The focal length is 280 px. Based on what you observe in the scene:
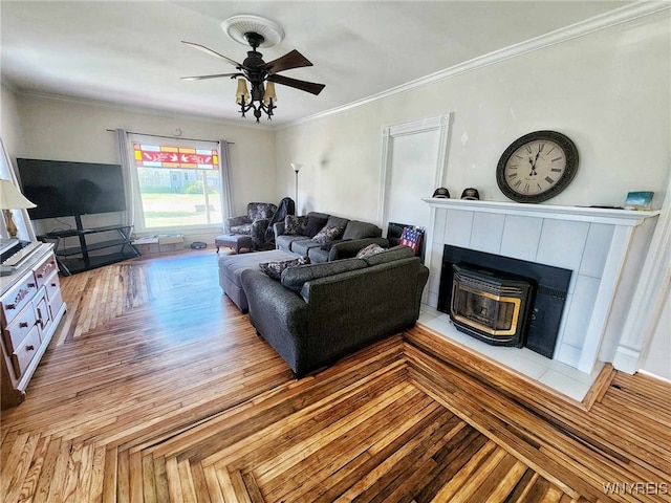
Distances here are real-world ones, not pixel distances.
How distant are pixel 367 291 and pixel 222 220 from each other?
17.0ft

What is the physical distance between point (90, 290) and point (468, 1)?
16.7 ft

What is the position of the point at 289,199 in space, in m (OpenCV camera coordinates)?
(-0.97, -1.10, 5.83)

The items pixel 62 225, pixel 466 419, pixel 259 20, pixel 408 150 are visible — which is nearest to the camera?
pixel 466 419

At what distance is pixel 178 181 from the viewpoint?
5.87 m

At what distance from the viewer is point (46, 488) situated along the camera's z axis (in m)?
1.34

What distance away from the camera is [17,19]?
2219mm

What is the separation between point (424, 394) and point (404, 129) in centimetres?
319

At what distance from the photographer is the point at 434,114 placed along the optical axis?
10.9 ft

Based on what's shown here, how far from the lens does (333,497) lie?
4.43 feet

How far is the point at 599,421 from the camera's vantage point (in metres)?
1.81

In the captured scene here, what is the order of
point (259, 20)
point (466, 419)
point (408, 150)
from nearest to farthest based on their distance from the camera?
1. point (466, 419)
2. point (259, 20)
3. point (408, 150)

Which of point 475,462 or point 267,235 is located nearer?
point 475,462

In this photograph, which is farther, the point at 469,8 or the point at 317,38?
the point at 317,38

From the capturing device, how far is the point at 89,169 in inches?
182

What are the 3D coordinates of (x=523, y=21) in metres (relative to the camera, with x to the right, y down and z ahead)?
(1.48, -1.81, 2.17)

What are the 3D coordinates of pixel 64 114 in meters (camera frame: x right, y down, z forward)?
(-4.46, -2.25, 4.53)

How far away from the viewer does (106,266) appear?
468 cm

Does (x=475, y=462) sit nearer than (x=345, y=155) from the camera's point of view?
Yes

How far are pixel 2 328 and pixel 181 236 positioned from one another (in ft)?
14.0

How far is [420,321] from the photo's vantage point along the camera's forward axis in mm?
3061

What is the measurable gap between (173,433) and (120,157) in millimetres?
5316

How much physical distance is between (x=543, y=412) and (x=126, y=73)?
5393 mm
